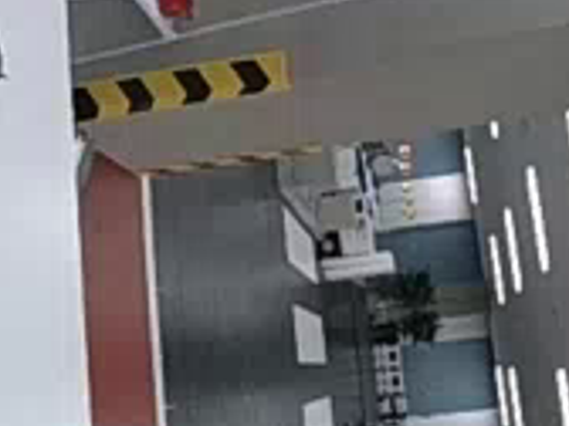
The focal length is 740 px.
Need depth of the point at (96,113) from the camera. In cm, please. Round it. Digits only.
245
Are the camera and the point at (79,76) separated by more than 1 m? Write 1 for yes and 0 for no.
1
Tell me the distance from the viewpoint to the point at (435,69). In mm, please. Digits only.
2355
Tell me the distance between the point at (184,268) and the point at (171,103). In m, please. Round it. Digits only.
1.55
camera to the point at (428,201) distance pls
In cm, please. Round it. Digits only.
1098
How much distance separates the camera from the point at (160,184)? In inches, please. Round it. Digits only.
143
